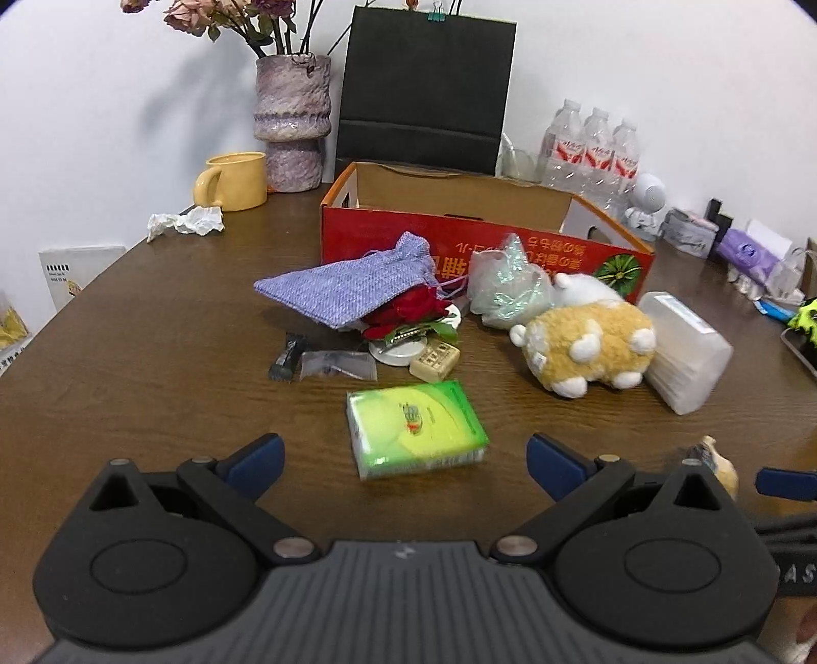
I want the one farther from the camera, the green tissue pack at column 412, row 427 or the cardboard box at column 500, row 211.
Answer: The cardboard box.
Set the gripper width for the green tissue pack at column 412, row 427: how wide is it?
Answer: ~6.7 centimeters.
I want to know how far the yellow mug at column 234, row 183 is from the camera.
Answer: ~47.9 centimeters.
